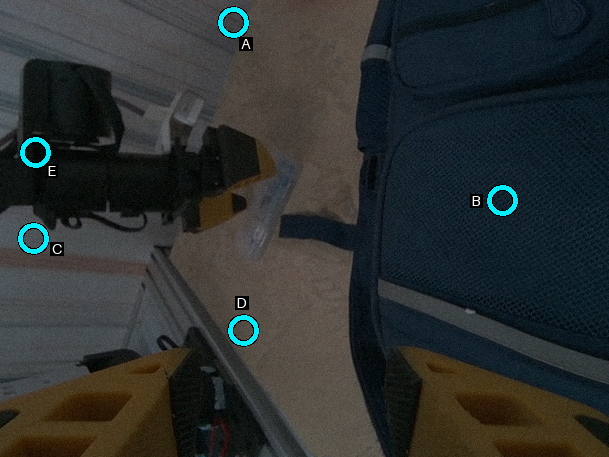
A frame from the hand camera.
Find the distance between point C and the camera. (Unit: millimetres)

approximately 604 millimeters

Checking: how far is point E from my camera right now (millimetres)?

approximately 319 millimeters

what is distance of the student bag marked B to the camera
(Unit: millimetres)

approximately 187 millimeters

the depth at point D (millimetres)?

approximately 478 millimeters

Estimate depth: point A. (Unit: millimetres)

approximately 635 millimeters

